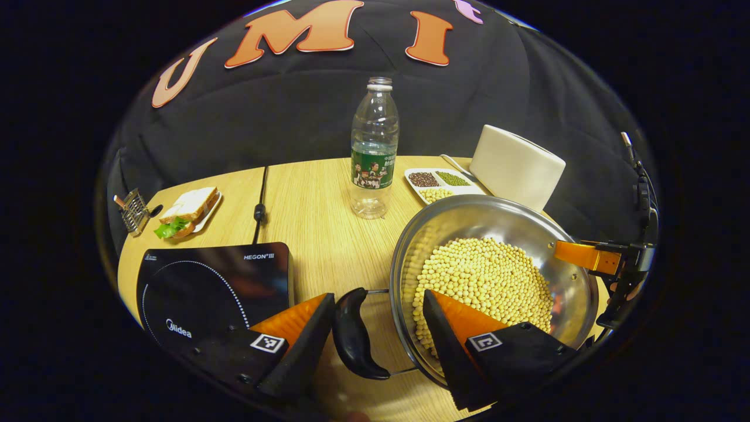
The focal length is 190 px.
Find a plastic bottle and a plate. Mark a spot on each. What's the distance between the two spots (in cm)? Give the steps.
Plastic bottle: pixel (376, 116), depth ≈ 18.1 cm
Plate: pixel (472, 189), depth ≈ 34.6 cm
Difference in the image plane ≈ 21.0 cm
Depth difference = 34.6 - 18.1 = 16.5 cm
Distance = √(difference in the image plane² + depth difference²) = √(21.0² + 16.5²) = 26.7 cm
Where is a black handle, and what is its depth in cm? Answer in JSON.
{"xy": [350, 330], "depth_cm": 10.7}
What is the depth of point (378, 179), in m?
0.230
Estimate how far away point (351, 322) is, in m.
0.114
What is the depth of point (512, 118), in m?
0.560
